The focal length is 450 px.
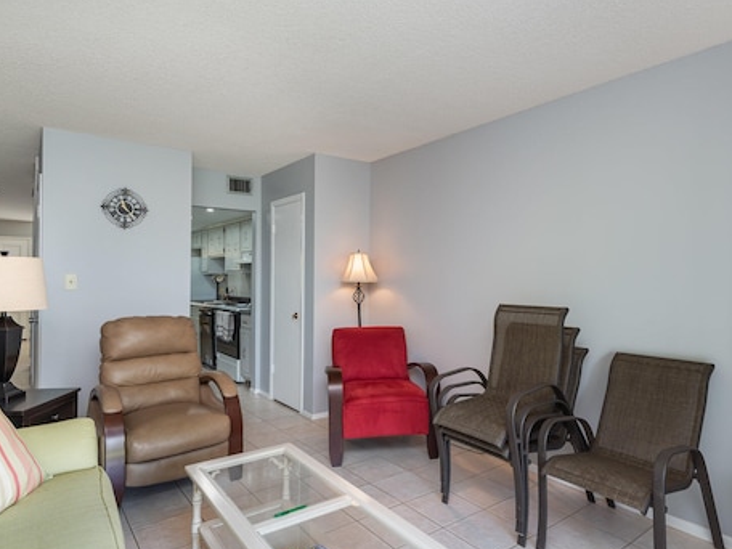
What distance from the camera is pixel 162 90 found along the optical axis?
8.99 ft

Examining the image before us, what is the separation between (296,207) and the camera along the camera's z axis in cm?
436

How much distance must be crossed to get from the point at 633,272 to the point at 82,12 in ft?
9.75

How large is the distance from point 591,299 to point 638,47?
4.49ft

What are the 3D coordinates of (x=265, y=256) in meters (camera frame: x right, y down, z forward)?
(-1.09, -0.20, 4.97)

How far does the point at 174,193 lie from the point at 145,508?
98.2 inches

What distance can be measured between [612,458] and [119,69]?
3.26 m

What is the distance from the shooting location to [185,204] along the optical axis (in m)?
4.03

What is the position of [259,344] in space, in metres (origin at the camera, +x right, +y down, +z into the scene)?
(-1.16, 0.76, 4.98)

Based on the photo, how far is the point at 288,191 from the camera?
178 inches

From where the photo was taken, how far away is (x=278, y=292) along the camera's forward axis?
15.3ft

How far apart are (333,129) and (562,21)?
72.6 inches

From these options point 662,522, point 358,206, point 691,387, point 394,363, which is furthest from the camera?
point 358,206

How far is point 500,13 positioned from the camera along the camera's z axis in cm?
192

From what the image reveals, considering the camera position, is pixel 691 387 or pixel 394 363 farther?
pixel 394 363

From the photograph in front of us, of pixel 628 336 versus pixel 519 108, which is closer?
pixel 628 336

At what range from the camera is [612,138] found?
8.50 ft

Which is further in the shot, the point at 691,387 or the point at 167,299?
the point at 167,299

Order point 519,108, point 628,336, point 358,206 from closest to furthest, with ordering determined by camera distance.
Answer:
point 628,336, point 519,108, point 358,206

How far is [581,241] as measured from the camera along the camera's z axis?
8.97 feet

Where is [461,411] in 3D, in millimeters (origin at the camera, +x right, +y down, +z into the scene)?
(546, 781, 2566)

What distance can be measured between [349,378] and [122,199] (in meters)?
2.34

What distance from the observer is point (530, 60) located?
233 centimetres
